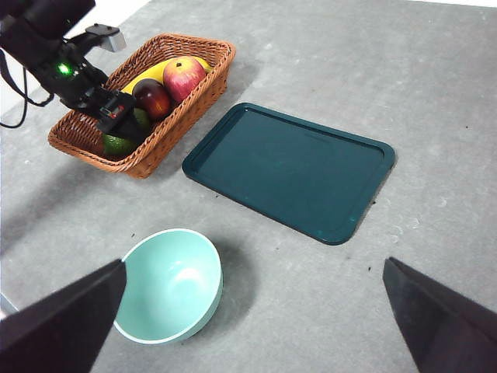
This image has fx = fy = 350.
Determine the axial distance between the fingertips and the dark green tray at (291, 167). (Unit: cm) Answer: 34.8 cm along the approach axis.
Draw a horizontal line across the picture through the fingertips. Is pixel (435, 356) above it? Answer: No.
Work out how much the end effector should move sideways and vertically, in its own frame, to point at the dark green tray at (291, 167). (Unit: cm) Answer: You'd move 5.0 cm right and 7.7 cm down.
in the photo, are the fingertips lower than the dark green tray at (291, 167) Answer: Yes.
